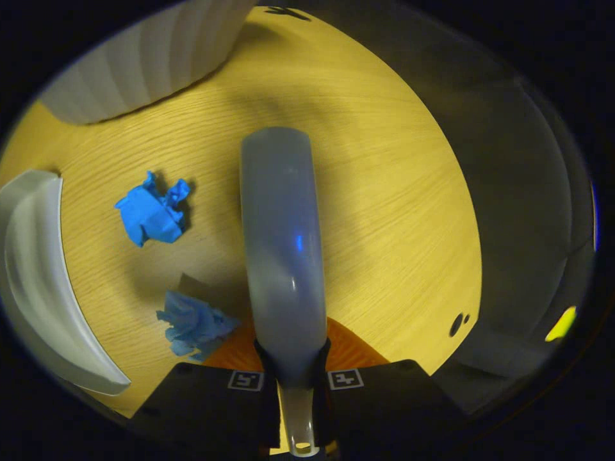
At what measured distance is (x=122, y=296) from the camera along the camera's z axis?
0.315ft

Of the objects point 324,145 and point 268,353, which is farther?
point 324,145

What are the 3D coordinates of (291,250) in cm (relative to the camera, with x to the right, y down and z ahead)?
(-0.7, 1.0, 9.3)

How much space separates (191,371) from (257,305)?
0.052 metres

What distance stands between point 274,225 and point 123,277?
4.83 inches

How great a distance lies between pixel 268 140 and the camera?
0.309 ft

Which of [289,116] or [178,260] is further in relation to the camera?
[289,116]

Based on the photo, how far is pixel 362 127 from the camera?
21.0 centimetres

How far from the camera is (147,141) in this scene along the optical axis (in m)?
0.109

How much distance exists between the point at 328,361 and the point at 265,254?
6.9 cm

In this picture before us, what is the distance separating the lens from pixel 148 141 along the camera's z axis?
11.0 cm

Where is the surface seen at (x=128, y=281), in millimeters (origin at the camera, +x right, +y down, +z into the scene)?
(-127, 41, 100)

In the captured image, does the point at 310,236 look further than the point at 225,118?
No

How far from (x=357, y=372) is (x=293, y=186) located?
10.1cm

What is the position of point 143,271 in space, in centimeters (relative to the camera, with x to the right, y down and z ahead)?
(-11.4, 3.2, 10.7)

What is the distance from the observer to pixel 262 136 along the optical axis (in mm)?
95

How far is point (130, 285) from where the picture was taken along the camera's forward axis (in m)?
0.101

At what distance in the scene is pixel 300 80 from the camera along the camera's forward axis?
6.98 inches

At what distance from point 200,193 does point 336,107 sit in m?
0.183

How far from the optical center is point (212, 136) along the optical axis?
0.442 feet
